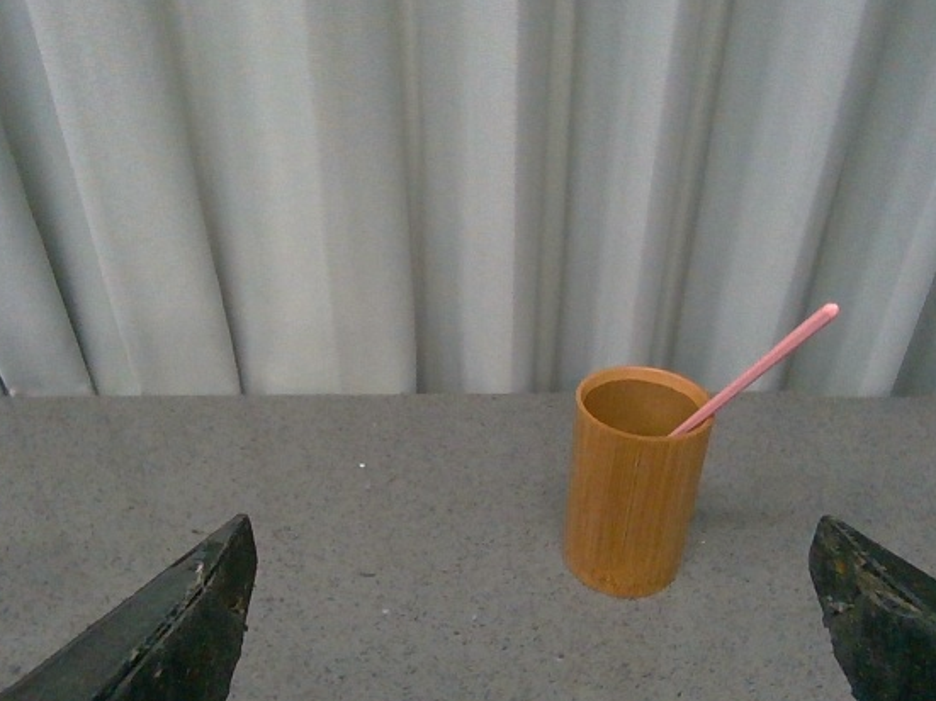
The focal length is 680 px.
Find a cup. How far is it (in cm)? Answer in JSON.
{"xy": [636, 476], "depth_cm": 38.5}
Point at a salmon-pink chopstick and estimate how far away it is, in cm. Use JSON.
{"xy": [828, 313], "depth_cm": 32.5}
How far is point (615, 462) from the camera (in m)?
0.386
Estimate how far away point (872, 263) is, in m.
0.607
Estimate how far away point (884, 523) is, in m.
0.495
